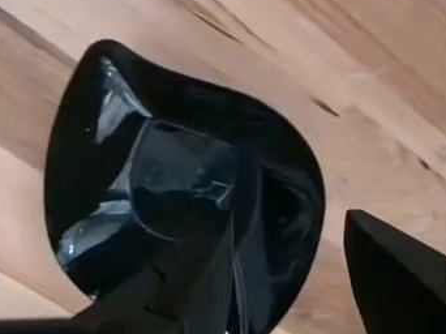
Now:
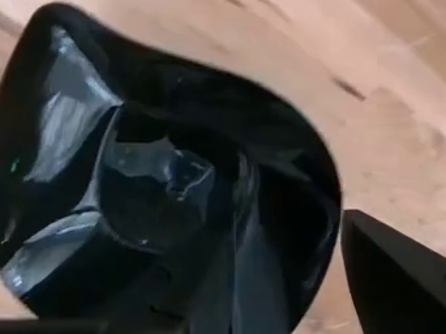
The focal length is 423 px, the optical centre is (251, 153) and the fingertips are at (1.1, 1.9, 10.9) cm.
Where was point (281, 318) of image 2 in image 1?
[274, 305]
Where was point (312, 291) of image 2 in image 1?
[299, 284]
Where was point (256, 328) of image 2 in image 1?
[256, 308]
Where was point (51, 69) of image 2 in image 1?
[100, 90]
